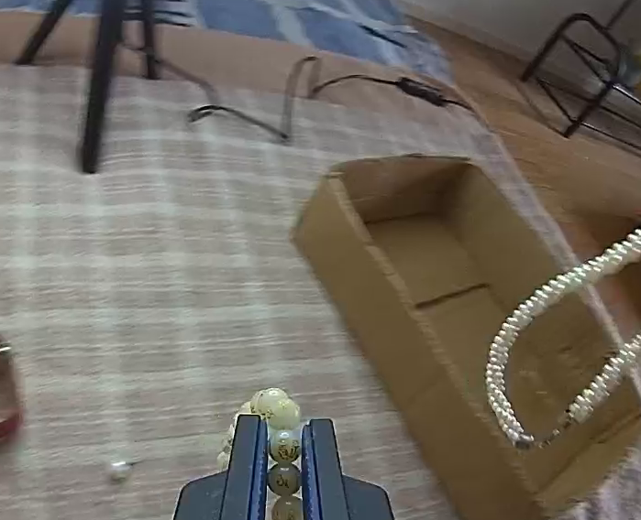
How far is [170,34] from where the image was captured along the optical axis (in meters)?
0.510

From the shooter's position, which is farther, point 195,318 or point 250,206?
point 250,206

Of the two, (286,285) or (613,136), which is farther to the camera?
(613,136)

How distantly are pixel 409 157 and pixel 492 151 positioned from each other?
0.267m

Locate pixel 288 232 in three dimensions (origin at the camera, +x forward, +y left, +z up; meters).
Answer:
(0.407, 0.023, 0.020)

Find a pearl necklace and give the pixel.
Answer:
[627, 309]

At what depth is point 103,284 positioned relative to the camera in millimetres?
312

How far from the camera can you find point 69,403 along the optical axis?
0.259m

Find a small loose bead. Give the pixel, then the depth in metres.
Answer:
(120, 470), 0.247 metres

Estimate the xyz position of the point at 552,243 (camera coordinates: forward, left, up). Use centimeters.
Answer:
(55.9, -24.3, 1.9)

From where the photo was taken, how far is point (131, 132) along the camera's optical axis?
403 mm

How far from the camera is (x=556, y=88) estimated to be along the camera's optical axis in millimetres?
2117

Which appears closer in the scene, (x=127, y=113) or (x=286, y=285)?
(x=286, y=285)

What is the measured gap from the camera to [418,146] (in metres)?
0.571

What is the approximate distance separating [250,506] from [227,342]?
0.242 m

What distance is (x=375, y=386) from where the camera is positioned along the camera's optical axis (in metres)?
0.351

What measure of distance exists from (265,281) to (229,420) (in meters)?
0.105

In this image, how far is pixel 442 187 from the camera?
47.4 centimetres

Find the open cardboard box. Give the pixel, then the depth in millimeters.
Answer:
(425, 282), 429 millimeters

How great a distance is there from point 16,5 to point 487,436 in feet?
1.843
